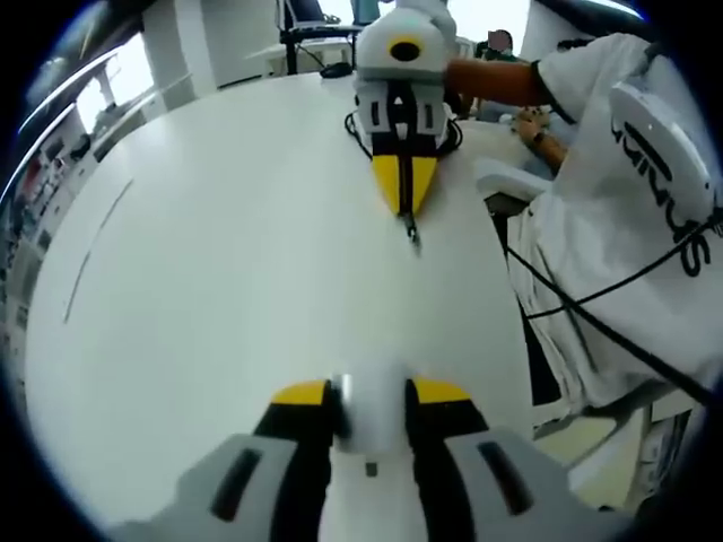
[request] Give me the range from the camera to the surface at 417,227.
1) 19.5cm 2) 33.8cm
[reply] 1
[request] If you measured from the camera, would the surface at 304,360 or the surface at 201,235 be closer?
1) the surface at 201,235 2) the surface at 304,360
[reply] 2
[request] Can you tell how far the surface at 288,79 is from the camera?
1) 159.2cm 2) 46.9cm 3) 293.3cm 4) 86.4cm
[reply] 2
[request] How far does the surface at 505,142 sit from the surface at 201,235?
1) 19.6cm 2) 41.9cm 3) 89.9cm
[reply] 3
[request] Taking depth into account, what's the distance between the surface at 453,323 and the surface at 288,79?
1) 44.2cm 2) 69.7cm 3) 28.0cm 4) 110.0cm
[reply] 2
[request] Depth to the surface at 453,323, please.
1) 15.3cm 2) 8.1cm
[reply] 1
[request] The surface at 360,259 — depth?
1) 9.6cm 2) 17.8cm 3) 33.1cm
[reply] 2
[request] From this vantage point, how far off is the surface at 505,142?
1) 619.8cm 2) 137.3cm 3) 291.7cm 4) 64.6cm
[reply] 4
